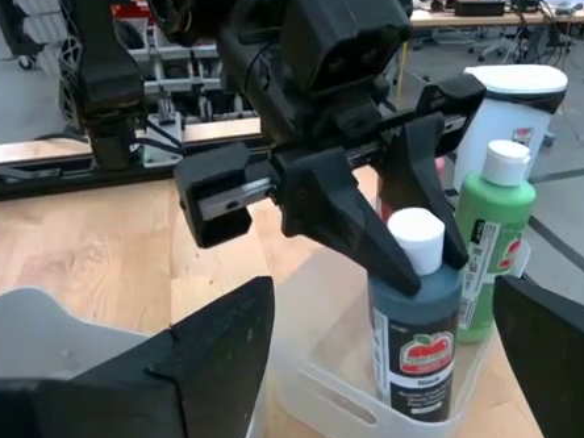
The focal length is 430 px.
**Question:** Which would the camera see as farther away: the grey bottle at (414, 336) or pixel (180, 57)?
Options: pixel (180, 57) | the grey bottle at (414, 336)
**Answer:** pixel (180, 57)

